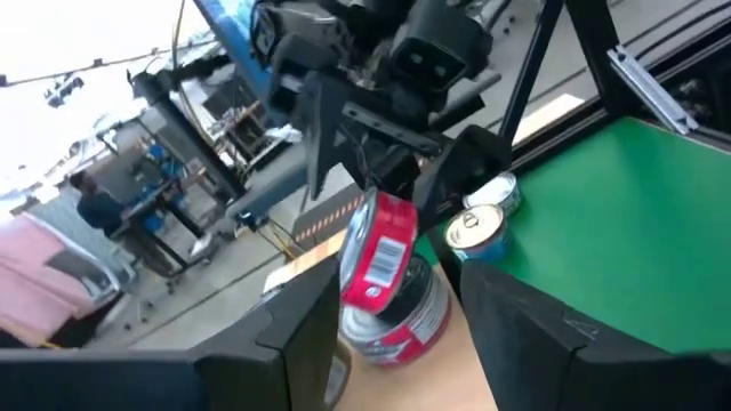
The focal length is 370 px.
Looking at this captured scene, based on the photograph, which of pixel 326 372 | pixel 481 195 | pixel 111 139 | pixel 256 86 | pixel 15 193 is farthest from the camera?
pixel 111 139

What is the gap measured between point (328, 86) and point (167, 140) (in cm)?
462.2

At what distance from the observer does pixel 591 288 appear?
1.241 ft

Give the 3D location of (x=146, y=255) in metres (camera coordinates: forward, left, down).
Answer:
(4.013, 2.428, 0.504)

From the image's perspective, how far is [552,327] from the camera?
65 millimetres

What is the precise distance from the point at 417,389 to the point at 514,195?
1.222ft

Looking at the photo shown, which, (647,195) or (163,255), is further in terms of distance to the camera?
(163,255)

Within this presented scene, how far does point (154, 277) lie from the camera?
4.281 meters

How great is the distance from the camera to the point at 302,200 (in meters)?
3.869

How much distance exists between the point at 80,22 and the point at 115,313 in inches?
118.11

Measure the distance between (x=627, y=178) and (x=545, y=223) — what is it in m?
0.112

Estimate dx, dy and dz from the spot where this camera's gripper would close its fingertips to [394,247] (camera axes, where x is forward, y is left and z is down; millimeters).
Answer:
(106, -5, 3)

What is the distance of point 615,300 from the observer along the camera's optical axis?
354mm

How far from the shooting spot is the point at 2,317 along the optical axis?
3413 millimetres

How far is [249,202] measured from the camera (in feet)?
3.258

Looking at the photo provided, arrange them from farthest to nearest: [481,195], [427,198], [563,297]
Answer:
[481,195] > [563,297] > [427,198]

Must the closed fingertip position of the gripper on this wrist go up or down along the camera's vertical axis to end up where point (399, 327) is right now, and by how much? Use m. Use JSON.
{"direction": "down", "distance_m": 0.057}

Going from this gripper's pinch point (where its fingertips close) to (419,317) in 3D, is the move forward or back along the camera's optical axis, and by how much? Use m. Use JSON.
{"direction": "forward", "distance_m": 0.134}

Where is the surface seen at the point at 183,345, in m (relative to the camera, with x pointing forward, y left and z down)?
(2.969, 1.501, 1.103)

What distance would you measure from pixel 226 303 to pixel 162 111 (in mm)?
2510

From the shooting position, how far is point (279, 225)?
1.223 m

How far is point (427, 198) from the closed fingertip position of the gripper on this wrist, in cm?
15.2

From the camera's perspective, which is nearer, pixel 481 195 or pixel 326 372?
pixel 326 372

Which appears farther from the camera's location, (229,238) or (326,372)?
(229,238)

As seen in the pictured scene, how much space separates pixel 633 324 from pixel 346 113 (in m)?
0.312

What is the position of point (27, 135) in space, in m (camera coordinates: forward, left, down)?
(3.557, 3.313, -0.718)

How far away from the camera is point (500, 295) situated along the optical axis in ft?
0.264
